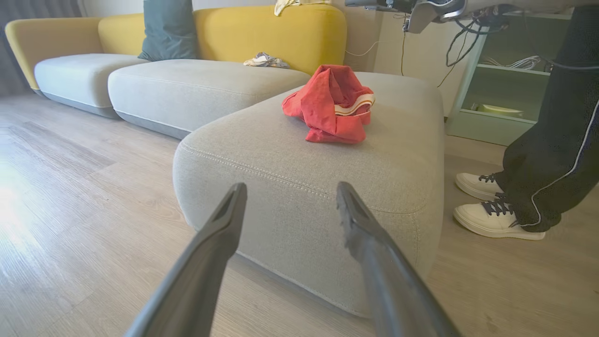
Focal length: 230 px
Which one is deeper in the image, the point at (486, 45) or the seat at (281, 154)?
The point at (486, 45)

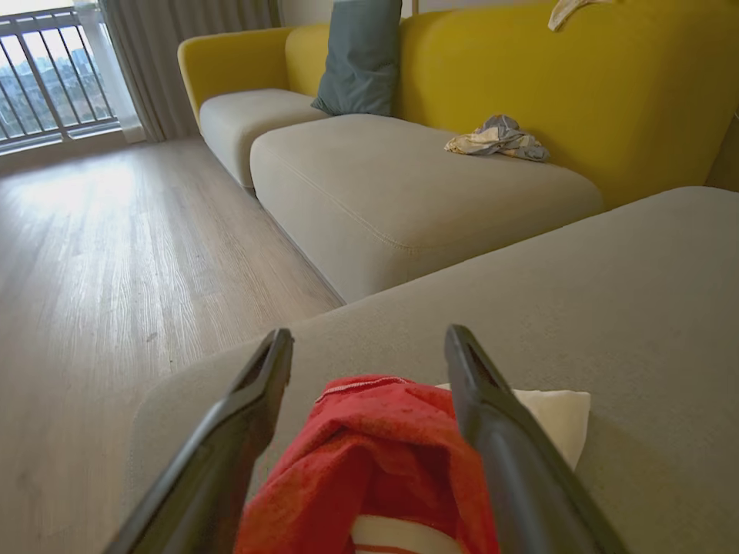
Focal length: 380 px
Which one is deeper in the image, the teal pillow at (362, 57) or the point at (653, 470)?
The teal pillow at (362, 57)

